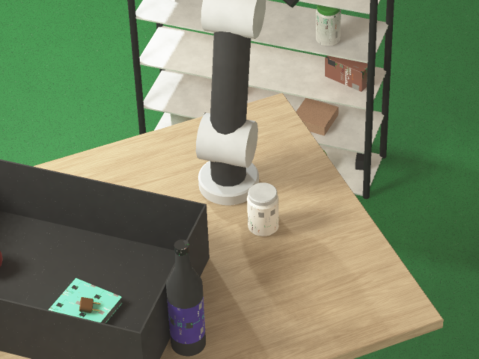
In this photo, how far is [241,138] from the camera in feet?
11.902

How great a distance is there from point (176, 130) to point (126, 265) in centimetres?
47.9

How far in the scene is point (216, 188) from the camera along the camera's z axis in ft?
12.246

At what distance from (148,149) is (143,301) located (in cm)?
51.3

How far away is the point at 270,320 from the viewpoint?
3468 mm

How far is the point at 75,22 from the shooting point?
5.552m

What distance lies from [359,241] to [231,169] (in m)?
0.342

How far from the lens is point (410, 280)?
11.635ft

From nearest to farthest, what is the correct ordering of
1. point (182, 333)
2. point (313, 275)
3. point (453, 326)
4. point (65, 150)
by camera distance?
1. point (182, 333)
2. point (313, 275)
3. point (453, 326)
4. point (65, 150)

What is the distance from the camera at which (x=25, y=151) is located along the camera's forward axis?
199.18 inches

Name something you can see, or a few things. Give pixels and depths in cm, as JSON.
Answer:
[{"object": "jar", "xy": [263, 209], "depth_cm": 359.5}]

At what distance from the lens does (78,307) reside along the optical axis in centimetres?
347.7

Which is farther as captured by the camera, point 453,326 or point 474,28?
point 474,28

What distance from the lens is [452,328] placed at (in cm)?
446.1

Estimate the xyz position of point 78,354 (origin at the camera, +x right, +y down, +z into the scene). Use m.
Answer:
(-0.338, 0.370, 3.338)

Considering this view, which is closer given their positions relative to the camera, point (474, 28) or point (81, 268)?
point (81, 268)

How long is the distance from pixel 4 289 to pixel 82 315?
0.212 meters

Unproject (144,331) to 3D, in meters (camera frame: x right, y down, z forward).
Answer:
(-0.194, 0.312, 3.247)
